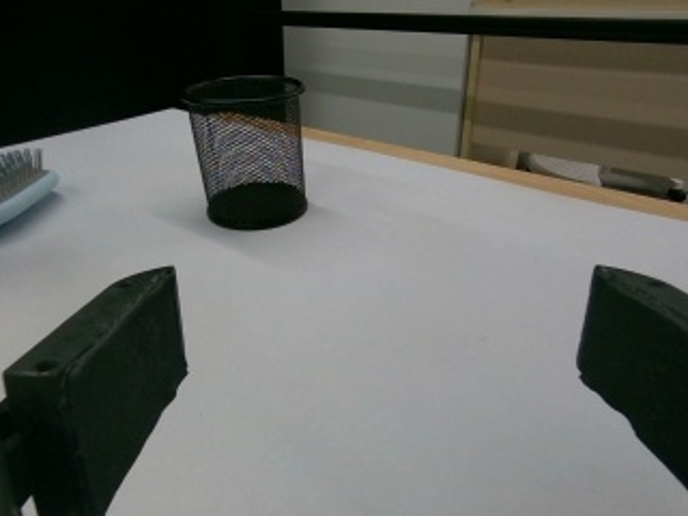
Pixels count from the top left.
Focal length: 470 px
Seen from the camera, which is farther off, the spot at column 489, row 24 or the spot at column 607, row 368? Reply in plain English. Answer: The spot at column 489, row 24, by depth.
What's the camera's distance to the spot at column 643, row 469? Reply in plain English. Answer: Roughly 18.0 cm from the viewpoint.
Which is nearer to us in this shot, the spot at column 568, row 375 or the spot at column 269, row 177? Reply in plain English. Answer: The spot at column 568, row 375 is closer to the camera.
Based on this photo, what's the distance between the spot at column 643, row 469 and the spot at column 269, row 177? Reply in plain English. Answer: Best guess: 27.7 cm.
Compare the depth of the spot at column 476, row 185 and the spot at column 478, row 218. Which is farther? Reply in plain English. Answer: The spot at column 476, row 185 is the more distant one.
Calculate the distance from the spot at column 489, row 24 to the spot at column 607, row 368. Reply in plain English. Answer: It comes to 114.3 cm.
